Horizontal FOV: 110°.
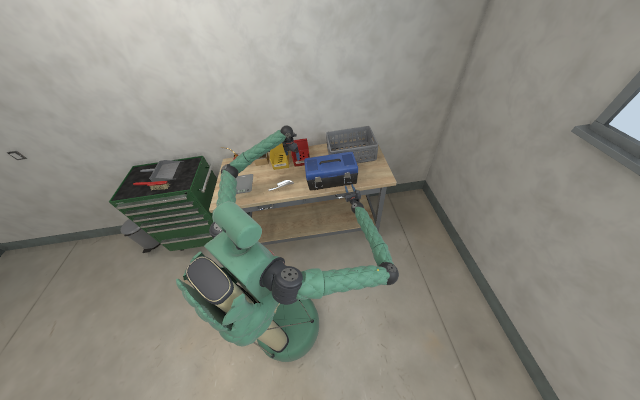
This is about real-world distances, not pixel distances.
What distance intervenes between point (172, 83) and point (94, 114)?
0.713 meters

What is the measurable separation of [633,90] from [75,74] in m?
3.036

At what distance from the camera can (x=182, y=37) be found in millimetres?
1472

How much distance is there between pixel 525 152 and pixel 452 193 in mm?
869

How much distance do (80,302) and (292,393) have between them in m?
2.390

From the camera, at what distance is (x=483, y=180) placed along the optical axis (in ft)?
5.919

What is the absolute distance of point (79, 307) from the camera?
2293mm

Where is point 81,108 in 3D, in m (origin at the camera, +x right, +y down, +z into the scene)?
(-1.828, -0.701, 1.724)

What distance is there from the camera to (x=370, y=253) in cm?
237.0

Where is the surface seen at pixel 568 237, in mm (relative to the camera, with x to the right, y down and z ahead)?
(1366, 206, 1236)

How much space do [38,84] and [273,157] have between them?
1.677 metres

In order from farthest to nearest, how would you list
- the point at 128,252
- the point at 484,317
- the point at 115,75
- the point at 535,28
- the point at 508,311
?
the point at 128,252 > the point at 484,317 > the point at 508,311 > the point at 115,75 > the point at 535,28

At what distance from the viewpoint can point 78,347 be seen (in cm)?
204.7

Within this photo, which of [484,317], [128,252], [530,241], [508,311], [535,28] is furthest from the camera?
[128,252]

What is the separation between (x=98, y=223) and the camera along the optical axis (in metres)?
2.699

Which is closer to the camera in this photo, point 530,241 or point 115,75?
point 530,241

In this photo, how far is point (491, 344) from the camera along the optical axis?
1770 millimetres

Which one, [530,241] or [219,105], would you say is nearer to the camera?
[530,241]

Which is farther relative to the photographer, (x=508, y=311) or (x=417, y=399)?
(x=508, y=311)

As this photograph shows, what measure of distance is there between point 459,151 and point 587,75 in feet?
3.301

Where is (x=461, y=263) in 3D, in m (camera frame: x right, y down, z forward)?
(1.389, 0.623, 2.208)

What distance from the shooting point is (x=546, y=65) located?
3.996ft

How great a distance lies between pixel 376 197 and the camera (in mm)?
2859
